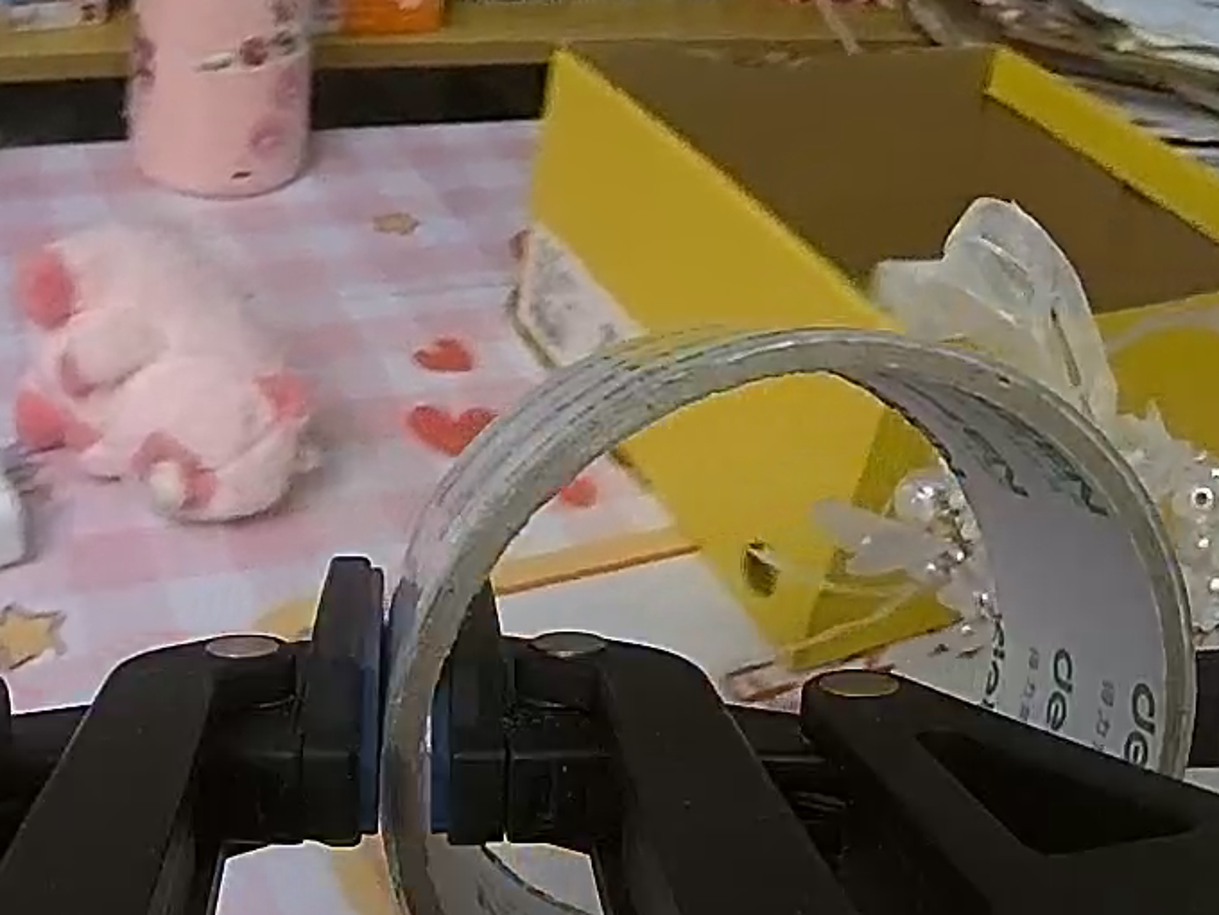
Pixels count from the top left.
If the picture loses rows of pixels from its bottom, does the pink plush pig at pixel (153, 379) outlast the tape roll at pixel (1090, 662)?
Yes
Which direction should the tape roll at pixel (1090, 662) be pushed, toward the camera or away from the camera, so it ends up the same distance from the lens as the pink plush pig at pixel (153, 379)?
Away from the camera
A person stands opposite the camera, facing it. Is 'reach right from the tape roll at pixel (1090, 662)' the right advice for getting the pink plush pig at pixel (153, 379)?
Yes
